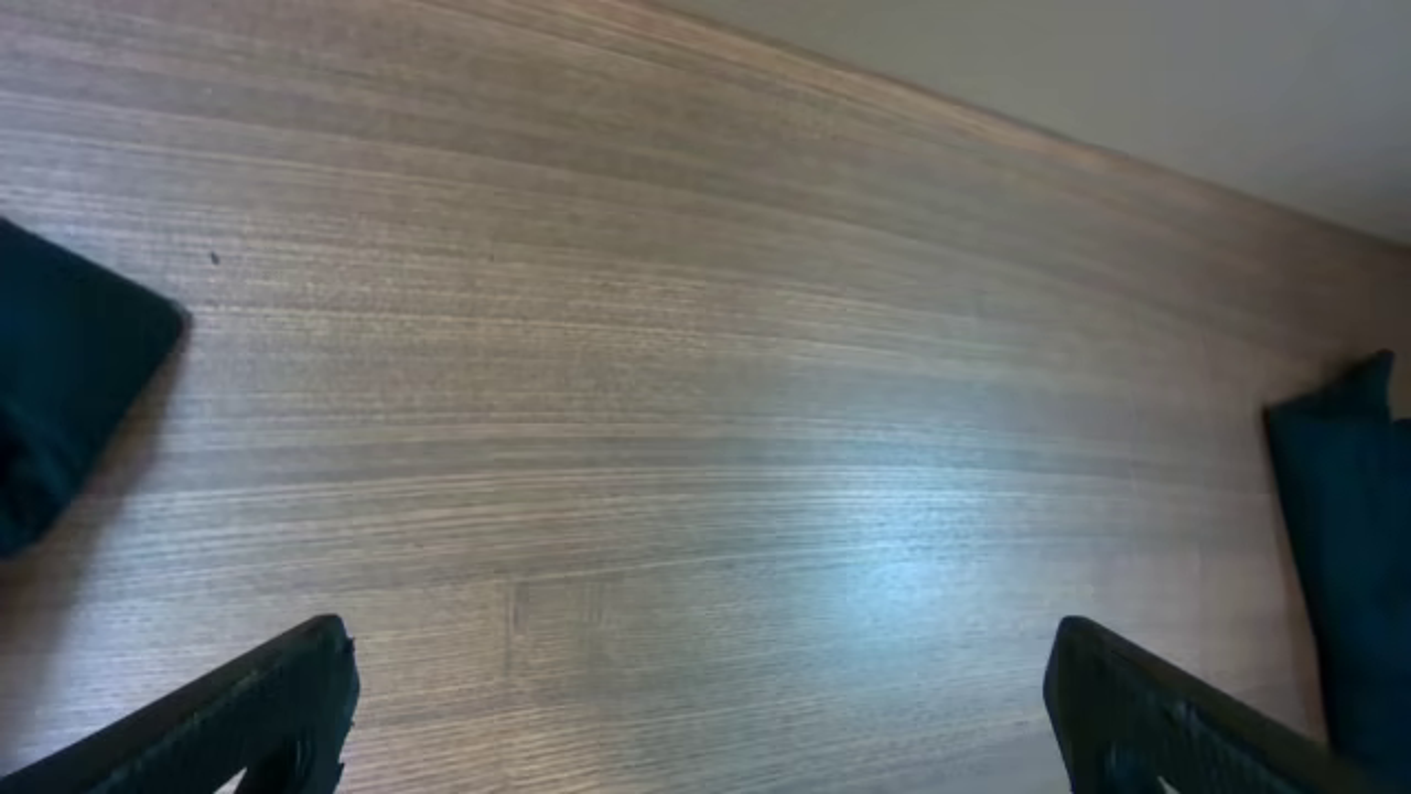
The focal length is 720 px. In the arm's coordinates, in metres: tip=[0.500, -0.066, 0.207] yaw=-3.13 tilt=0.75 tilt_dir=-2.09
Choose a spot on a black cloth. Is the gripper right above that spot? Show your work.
Black cloth: pixel (91, 331)
Where the gripper would land: (474, 560)
Error right in the image ~ -0.129 m
Error up in the image ~ 0.076 m
Image right, in the arm's axes = (cos(yaw), sin(yaw)) = (cos(-3.13), sin(-3.13)) = (-1.000, -0.012)
Image up, in the arm's axes = (-sin(yaw), cos(yaw)) = (0.012, -1.000)
Move = error right * image right + error up * image up = -0.129 * (-1.000, -0.012) + 0.076 * (0.012, -1.000) = (0.130, -0.074) m
New position = tip + move = (0.500, -0.066) + (0.130, -0.074) = (0.630, -0.140) m
Length of the move = sqrt(0.130**2 + (-0.074)**2) = 0.150 m
Lined up (within 0.02 m)? 0.150 >= 0.02, so no
